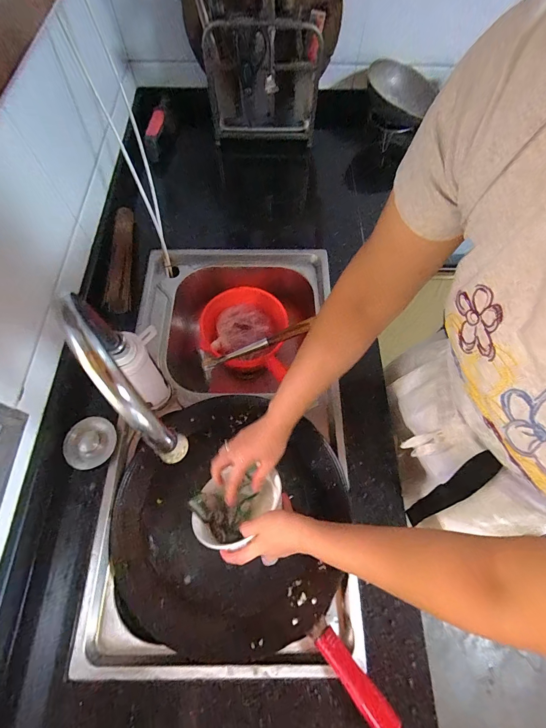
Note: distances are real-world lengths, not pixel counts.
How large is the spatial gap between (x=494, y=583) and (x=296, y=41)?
38.66 inches

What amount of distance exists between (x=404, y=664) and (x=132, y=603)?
1.291 ft

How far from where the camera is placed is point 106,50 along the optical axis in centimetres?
69.4

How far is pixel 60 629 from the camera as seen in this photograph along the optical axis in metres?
0.467

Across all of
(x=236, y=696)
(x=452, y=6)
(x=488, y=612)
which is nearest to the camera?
(x=488, y=612)

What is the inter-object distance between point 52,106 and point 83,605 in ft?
2.754

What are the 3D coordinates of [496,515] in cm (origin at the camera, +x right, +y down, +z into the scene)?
(30.0, 20.3, 44.9)

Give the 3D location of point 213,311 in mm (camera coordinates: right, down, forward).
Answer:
(-140, -123, 790)

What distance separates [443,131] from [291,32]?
0.699 metres

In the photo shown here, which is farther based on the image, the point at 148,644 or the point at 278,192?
the point at 278,192

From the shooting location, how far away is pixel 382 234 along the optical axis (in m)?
0.358

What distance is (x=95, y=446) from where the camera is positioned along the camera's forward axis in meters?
0.551

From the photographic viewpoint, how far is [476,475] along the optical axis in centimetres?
41.7

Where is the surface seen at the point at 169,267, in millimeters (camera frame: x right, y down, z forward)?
(-230, -214, 742)

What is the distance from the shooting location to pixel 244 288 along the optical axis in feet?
2.592

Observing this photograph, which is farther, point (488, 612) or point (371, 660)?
point (371, 660)

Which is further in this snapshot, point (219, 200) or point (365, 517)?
point (219, 200)

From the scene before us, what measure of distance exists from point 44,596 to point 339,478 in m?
0.468

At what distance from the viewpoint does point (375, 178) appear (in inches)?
37.43

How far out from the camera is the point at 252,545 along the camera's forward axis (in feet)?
1.561

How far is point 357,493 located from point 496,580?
0.828 feet

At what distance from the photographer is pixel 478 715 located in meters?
1.019

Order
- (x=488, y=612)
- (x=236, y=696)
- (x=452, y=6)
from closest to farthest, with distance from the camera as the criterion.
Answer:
(x=488, y=612), (x=236, y=696), (x=452, y=6)
